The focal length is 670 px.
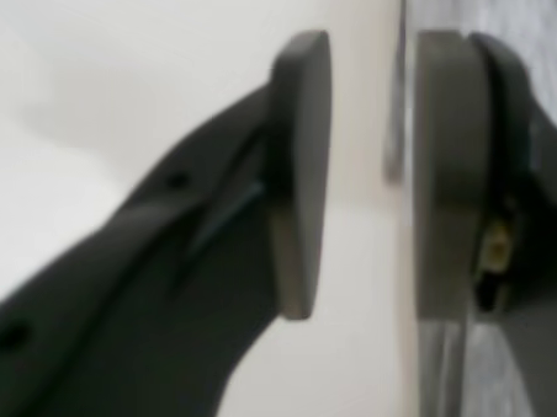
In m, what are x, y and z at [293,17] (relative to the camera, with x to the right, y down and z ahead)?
(0.005, -0.057, 0.196)

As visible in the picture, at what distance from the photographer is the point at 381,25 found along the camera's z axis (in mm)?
185

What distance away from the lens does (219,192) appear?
84 millimetres

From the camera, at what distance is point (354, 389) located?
0.193 metres

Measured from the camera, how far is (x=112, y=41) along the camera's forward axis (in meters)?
0.223

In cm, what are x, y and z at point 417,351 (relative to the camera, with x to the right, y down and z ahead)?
(3.8, 3.9, 18.5)

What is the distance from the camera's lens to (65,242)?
0.760ft

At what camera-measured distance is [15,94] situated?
9.44 inches

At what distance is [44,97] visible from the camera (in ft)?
0.769

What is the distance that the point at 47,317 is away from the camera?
2.66 inches

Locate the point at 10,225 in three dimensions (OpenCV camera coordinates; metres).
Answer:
(-0.087, 0.004, 0.241)

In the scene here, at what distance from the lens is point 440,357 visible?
0.597 feet
